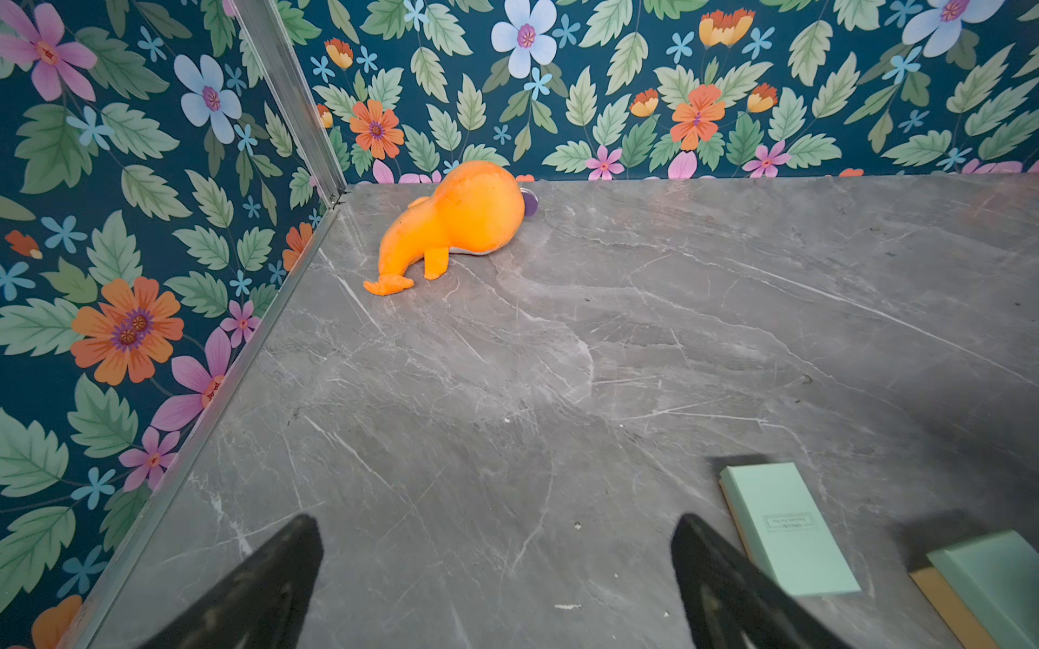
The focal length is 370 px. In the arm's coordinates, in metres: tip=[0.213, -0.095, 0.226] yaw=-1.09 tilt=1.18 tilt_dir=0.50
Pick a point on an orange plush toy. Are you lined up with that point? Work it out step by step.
Orange plush toy: at (467, 219)
Going straight down, the gripper lands at: (518, 614)
Gap right in the image: about -0.049 m
Gap up in the image: about 0.352 m
Image right, in the arm's axes = (cos(yaw), sin(yaw)) = (cos(-1.09), sin(-1.09)) = (0.462, -0.887)
Image up, in the arm's axes = (-sin(yaw), cos(yaw)) = (0.887, 0.462)
Move = gap right * image right + gap up * image up = -0.049 * (0.462, -0.887) + 0.352 * (0.887, 0.462) = (0.290, 0.206) m
Target = tip + move = (0.213, -0.095) + (0.290, 0.206) = (0.503, 0.111) m
Distance to move = sqrt(0.290^2 + 0.206^2) = 0.356 m
Lined up (within 0.02 m)? 0.356 >= 0.02, so no
